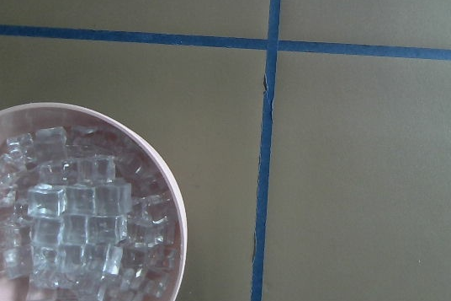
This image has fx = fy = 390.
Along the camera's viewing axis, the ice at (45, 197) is 316mm out.
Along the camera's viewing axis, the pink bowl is 298mm out.
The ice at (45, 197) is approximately 29mm in width.
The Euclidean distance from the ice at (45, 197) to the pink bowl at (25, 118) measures 67mm.
